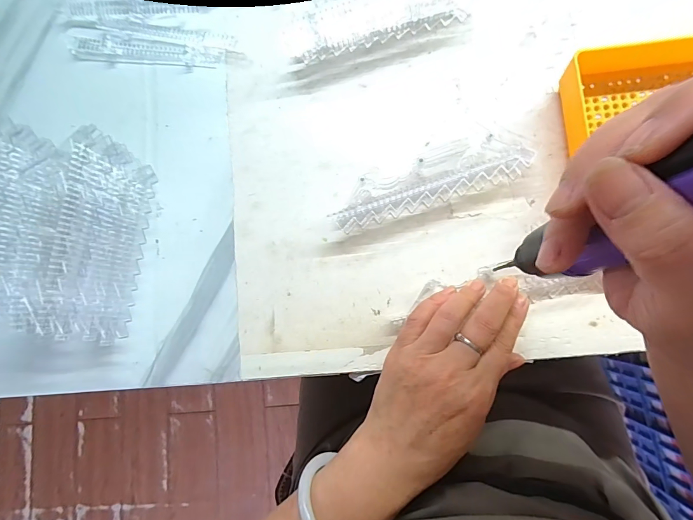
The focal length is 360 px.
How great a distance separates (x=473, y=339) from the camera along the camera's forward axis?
24.3 cm

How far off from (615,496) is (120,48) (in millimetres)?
629

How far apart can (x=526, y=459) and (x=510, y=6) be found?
1.301 ft

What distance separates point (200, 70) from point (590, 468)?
516 millimetres

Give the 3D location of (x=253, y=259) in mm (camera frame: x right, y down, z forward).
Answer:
(-84, 0, 330)

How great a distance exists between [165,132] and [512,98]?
0.33 metres

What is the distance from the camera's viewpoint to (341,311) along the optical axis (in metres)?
0.31

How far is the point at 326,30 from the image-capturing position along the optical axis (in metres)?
0.34

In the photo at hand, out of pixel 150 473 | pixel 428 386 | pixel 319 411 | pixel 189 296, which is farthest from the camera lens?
pixel 150 473

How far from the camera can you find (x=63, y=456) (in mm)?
1073

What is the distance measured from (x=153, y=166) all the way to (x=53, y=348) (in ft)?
0.64

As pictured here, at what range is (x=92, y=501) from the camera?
106.4cm

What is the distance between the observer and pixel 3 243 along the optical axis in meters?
0.30

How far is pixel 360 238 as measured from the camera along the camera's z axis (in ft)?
1.05

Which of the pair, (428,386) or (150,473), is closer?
(428,386)

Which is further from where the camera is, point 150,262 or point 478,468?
point 150,262

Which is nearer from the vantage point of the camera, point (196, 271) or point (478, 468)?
point (478, 468)

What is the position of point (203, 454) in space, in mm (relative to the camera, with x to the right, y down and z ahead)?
(-407, 556, 1031)

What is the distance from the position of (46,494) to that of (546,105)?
5.064 ft

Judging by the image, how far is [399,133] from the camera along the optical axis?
0.33m

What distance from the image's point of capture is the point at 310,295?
1.047ft

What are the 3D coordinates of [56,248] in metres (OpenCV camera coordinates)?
(-0.224, -0.009, 0.280)

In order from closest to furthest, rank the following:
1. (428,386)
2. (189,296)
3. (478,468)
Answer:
(428,386)
(478,468)
(189,296)
